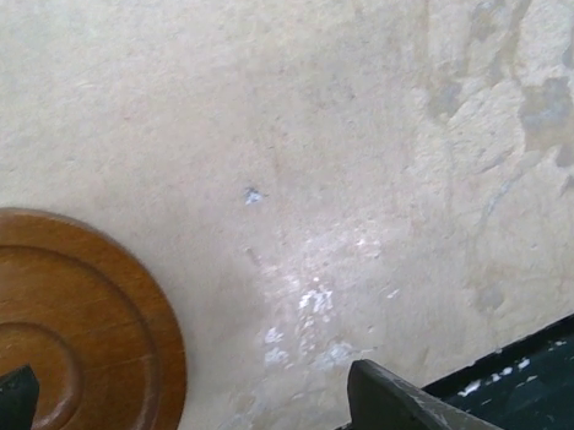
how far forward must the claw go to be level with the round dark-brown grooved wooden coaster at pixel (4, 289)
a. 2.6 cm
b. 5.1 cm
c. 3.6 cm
a
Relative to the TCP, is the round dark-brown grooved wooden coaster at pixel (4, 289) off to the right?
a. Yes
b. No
b
